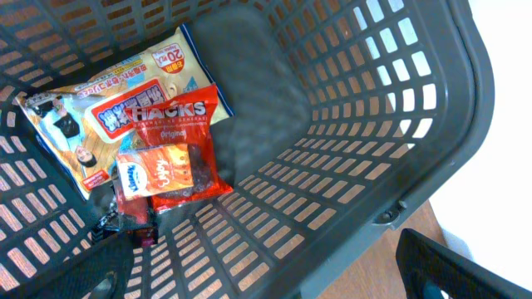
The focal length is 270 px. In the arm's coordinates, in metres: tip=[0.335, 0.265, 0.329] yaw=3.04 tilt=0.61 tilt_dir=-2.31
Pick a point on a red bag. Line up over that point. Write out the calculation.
Red bag: at (179, 124)
Going straight down, the gripper lands at: (189, 182)
Gap right in the image ≈ -0.010 m
Gap up in the image ≈ 0.069 m
Image right, in the arm's axes = (cos(yaw), sin(yaw)) = (cos(3.04), sin(3.04)) = (-0.995, 0.101)
Image up, in the arm's axes = (-sin(yaw), cos(yaw)) = (-0.101, -0.995)
Move = gap right · image right + gap up · image up = -0.010 · (-0.995, 0.101) + 0.069 · (-0.101, -0.995) = (0.003, -0.070) m
Goal = tip + move = (0.335, 0.265) + (0.003, -0.070) = (0.338, 0.195) m
Distance to move = √(0.003² + (-0.070)²) = 0.070 m
Lined up before moving (within 0.02 m)? 0.070 ≥ 0.02, so no
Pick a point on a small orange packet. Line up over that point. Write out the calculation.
Small orange packet: at (154, 169)
Going straight down, the gripper lands at: (189, 182)
Gap right in the image ≈ -0.038 m
Gap up in the image ≈ 0.015 m
Image right, in the arm's axes = (cos(yaw), sin(yaw)) = (cos(3.04), sin(3.04)) = (-0.995, 0.101)
Image up, in the arm's axes = (-sin(yaw), cos(yaw)) = (-0.101, -0.995)
Move = gap right · image right + gap up · image up = -0.038 · (-0.995, 0.101) + 0.015 · (-0.101, -0.995) = (0.036, -0.019) m
Goal = tip + move = (0.335, 0.265) + (0.036, -0.019) = (0.371, 0.246) m
Distance to move = √(0.036² + (-0.019)²) = 0.041 m
Lined up before moving (within 0.02 m)? 0.041 ≥ 0.02, so no
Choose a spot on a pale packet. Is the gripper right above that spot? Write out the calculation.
Pale packet: at (92, 109)
Going straight down, the gripper lands at: (189, 182)
Gap right in the image ≈ -0.104 m
Gap up in the image ≈ 0.082 m
Image right, in the arm's axes = (cos(yaw), sin(yaw)) = (cos(3.04), sin(3.04)) = (-0.995, 0.101)
Image up, in the arm's axes = (-sin(yaw), cos(yaw)) = (-0.101, -0.995)
Move = gap right · image right + gap up · image up = -0.104 · (-0.995, 0.101) + 0.082 · (-0.101, -0.995) = (0.095, -0.092) m
Goal = tip + move = (0.335, 0.265) + (0.095, -0.092) = (0.430, 0.173) m
Distance to move = √(0.095² + (-0.092)²) = 0.132 m
Lined up (within 0.02 m)? 0.132 ≥ 0.02, so no
